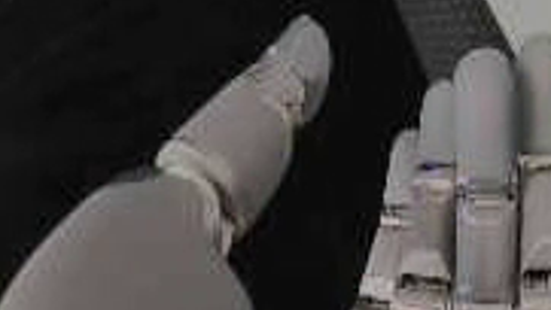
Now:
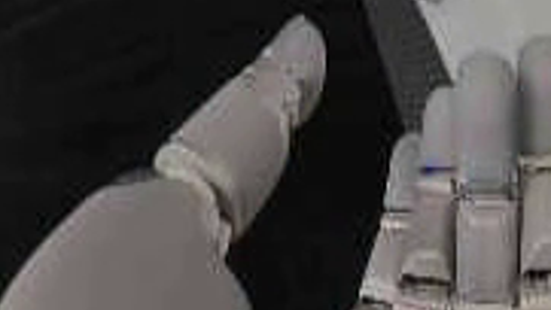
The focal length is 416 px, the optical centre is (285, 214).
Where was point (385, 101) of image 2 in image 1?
[385, 3]
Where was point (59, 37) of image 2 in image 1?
[39, 7]
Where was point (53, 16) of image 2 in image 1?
out of view
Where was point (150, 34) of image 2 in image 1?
out of view
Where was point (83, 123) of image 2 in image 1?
[73, 85]
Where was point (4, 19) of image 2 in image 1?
out of view
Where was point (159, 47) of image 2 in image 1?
out of view
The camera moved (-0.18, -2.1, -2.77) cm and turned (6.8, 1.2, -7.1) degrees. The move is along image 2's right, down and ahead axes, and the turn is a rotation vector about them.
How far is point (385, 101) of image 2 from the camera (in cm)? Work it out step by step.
In image 1: (385, 3)
Lens distortion: too large to triangulate
Depth ≈ 91.3 cm
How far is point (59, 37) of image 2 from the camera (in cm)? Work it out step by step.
In image 1: (39, 7)
Lens distortion: too large to triangulate
Depth ≈ 115.8 cm
